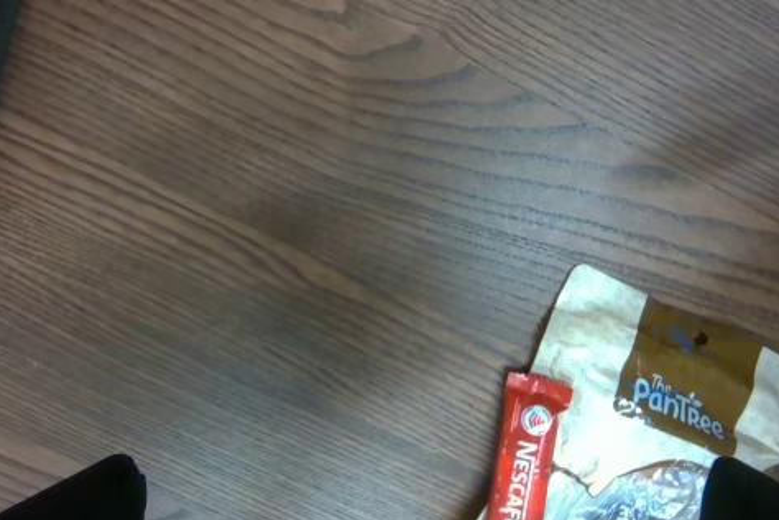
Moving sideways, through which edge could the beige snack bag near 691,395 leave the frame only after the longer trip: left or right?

left

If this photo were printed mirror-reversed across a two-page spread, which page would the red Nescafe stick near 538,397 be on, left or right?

left

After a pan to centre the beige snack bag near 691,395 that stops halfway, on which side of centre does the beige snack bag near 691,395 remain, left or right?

right

